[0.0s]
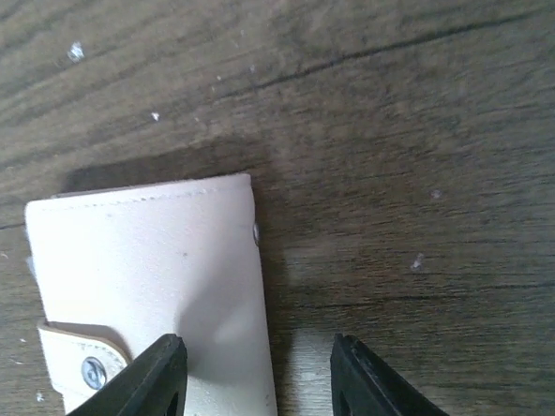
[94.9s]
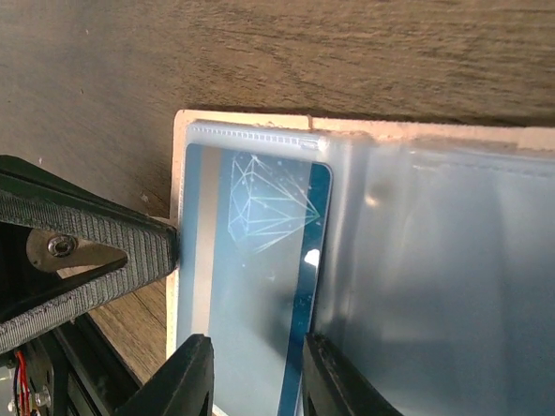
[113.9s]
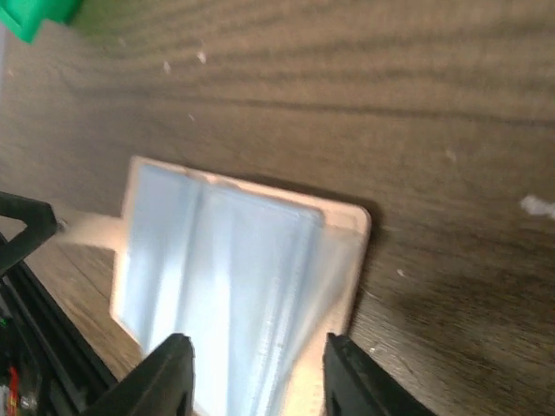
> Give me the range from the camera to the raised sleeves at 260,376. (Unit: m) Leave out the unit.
0.143
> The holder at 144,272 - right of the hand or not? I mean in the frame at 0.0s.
no
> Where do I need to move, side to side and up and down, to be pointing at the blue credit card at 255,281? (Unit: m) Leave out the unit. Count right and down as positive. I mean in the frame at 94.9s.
(-0.001, -0.012)
